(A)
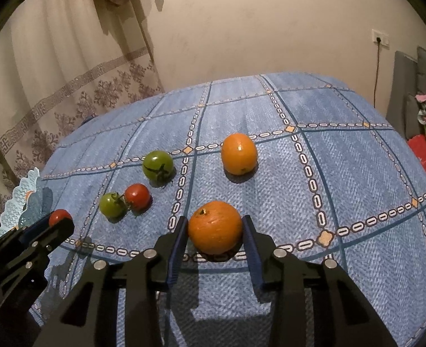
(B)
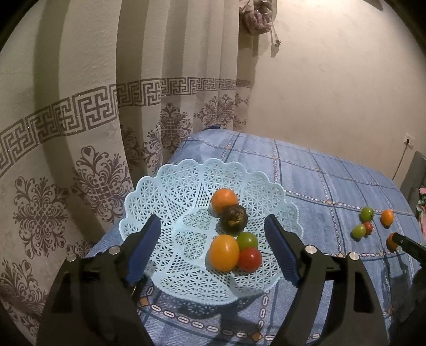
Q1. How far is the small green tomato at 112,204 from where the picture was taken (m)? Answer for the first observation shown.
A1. 0.152 meters

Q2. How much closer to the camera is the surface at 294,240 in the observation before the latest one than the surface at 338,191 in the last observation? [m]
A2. 0.193 meters

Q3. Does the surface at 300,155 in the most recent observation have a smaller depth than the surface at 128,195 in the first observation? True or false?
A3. false

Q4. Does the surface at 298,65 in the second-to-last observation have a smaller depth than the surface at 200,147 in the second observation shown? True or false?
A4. false

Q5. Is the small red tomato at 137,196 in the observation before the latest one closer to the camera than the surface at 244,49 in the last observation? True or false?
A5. true

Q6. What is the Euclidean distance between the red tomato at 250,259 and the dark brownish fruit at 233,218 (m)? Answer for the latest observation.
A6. 0.061 meters

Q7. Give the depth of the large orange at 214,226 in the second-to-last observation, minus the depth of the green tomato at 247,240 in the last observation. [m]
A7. -0.075 meters

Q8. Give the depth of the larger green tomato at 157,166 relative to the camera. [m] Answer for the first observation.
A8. 0.169 meters

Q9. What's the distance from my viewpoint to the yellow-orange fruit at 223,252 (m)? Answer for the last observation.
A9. 0.159 meters

